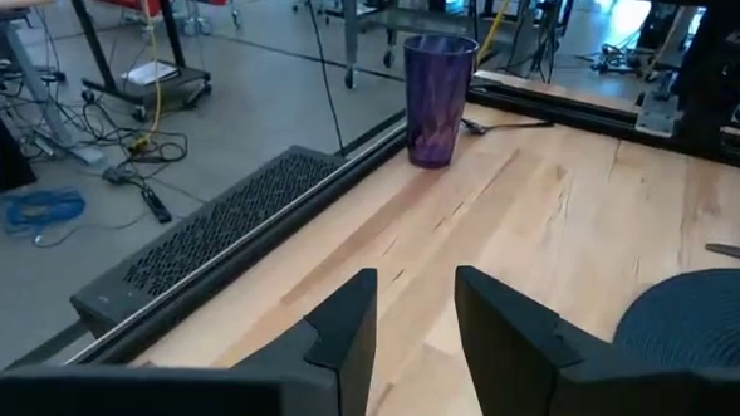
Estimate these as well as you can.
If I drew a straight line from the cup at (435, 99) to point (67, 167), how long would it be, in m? 2.40 m.
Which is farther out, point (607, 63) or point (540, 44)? Point (607, 63).
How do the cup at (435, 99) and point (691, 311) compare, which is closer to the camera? Point (691, 311).
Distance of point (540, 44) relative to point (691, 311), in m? 2.77 m.
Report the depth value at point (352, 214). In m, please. 0.48 m.
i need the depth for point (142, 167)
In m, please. 2.20 m.
